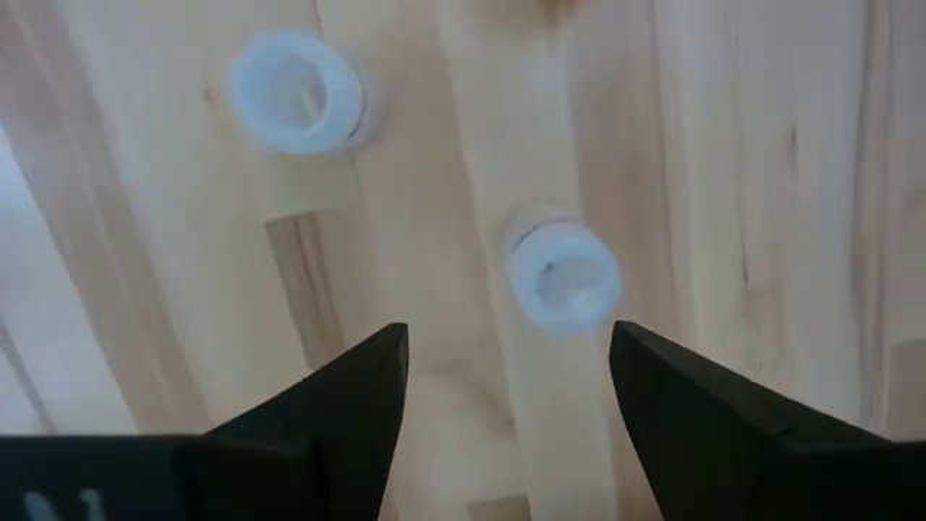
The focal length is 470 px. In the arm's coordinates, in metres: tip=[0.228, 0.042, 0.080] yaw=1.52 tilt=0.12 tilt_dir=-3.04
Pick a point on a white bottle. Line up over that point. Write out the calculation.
White bottle: pixel (304, 94)
Spot straight below the gripper: (500, 255)
Offset right in the picture: about -0.055 m
Offset up in the picture: about 0.057 m
Picture right, in the arm's axes = (cos(yaw), sin(yaw)) = (cos(1.52), sin(1.52)) = (0.051, 0.999)
Picture up, in the arm's axes = (-sin(yaw), cos(yaw)) = (-0.999, 0.051)
Move = offset right * picture right + offset up * picture up = -0.055 * (0.051, 0.999) + 0.057 * (-0.999, 0.051) = (-0.060, -0.052) m
Goal = tip + move = (0.228, 0.042) + (-0.060, -0.052) = (0.168, -0.010) m
Distance to move = sqrt((-0.060)^2 + (-0.052)^2) = 0.079 m
Already lined up (within 0.02 m)? 0.079 >= 0.02, so no
